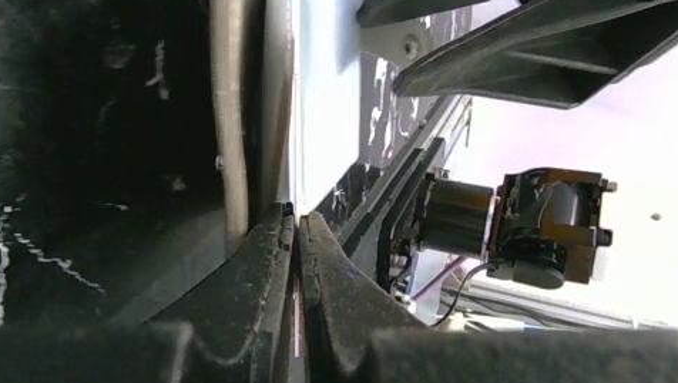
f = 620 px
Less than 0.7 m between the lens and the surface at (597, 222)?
Yes.
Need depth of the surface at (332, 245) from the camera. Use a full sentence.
Along the camera's viewing axis, the surface at (332, 245) is 0.117 m out.
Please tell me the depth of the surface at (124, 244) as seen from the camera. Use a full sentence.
From the viewpoint of this photo, the surface at (124, 244) is 0.158 m away.
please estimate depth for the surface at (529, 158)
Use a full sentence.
The range from the camera to the surface at (529, 158) is 0.791 m.
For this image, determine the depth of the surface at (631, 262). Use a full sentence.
The scene depth at the surface at (631, 262) is 0.461 m.
